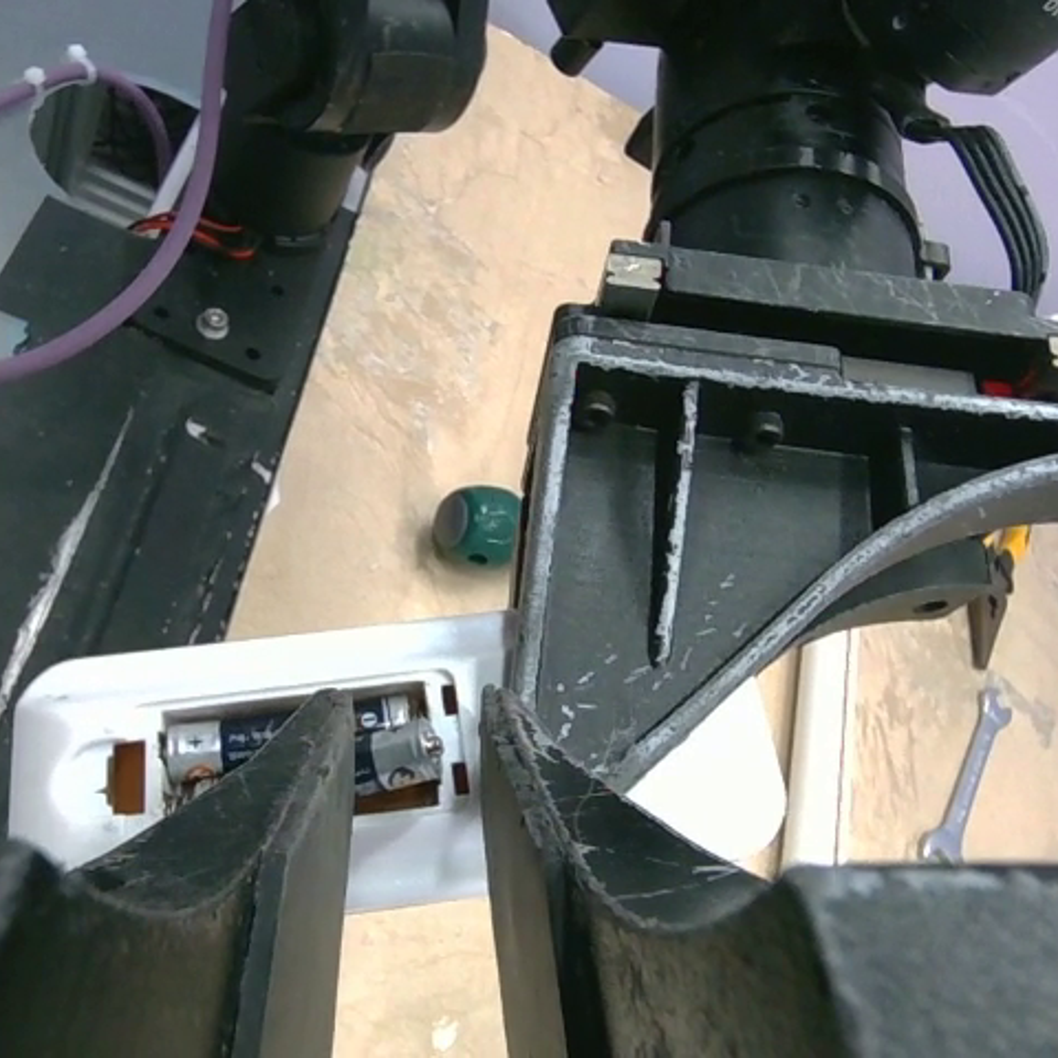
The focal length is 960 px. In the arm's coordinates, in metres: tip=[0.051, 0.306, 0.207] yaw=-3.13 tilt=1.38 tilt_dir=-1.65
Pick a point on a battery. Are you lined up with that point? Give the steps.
Battery: at (208, 743)
Where the gripper would land if lowered vertically: (387, 735)
Offset right in the image: about -0.025 m
Offset up in the image: about 0.001 m
Image right, in the arm's axes = (cos(yaw), sin(yaw)) = (cos(-3.13), sin(-3.13)) = (-1.000, -0.012)
Image up, in the arm's axes = (-sin(yaw), cos(yaw)) = (0.012, -1.000)
Move = offset right * image right + offset up * image up = -0.025 * (-1.000, -0.012) + 0.001 * (0.012, -1.000) = (0.025, -0.001) m
Target = tip + move = (0.051, 0.306) + (0.025, -0.001) = (0.076, 0.305) m
Length of the move = sqrt(0.025^2 + (-0.001)^2) = 0.025 m
Lined up (within 0.02 m)? 0.025 >= 0.02, so no
